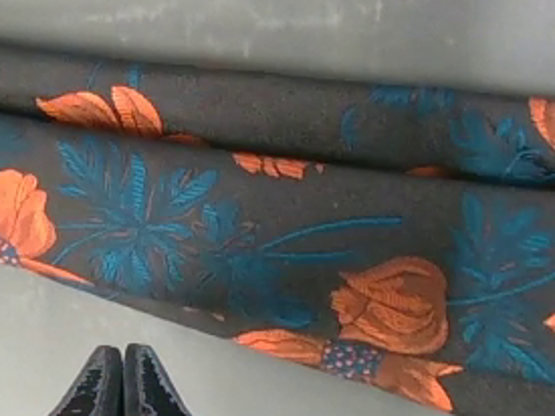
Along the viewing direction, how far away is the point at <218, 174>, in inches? roughly 5.7 inches
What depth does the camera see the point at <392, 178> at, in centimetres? roughly 13.8 centimetres
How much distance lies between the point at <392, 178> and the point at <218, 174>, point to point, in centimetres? roughly 3.0 centimetres
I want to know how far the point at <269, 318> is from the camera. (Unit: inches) roughly 5.8 inches
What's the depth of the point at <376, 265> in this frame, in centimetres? roughly 14.0 centimetres
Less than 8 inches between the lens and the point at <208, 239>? yes
